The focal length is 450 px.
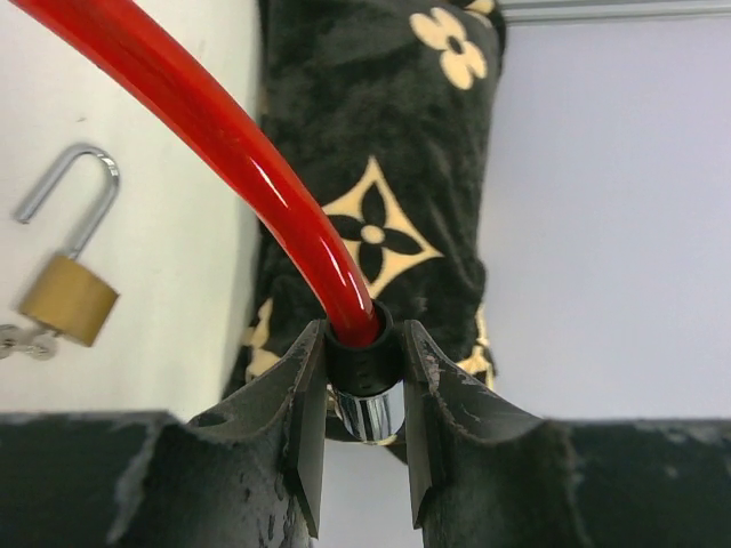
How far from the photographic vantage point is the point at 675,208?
611 mm

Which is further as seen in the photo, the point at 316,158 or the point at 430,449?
the point at 316,158

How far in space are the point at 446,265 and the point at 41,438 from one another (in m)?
0.493

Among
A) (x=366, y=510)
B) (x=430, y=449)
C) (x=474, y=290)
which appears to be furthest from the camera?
(x=366, y=510)

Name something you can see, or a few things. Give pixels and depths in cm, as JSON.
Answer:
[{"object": "small brass padlock", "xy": [69, 299], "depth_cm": 30.1}]

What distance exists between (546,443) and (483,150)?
56.8 cm

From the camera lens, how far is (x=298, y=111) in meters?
0.486

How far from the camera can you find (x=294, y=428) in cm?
7.6

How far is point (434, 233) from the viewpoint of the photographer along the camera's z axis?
0.504 meters

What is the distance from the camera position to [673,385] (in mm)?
608

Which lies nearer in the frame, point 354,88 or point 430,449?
point 430,449

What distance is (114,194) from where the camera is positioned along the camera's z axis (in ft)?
1.120

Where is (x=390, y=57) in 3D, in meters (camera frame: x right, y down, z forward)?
(0.019, -0.235, 0.483)

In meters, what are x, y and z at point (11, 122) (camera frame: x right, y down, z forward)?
(-0.220, -0.092, 0.269)

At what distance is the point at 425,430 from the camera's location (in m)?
0.078

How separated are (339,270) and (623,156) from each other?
65.6cm

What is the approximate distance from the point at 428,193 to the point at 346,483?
20.50 inches

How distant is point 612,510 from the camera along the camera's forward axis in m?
0.030
